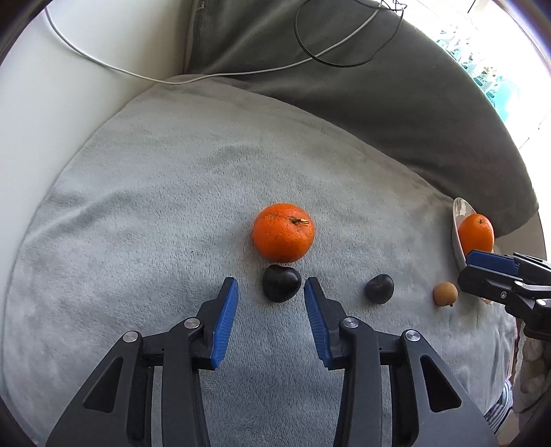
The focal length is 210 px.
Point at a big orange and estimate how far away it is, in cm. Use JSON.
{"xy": [284, 230], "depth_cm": 12.5}
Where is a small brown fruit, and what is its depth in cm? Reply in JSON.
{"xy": [444, 294], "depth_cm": 15.7}
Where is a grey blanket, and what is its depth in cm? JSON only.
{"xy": [138, 233], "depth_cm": 12.2}
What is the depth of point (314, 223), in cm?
16.9
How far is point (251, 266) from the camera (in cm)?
13.6
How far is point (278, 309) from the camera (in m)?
0.128
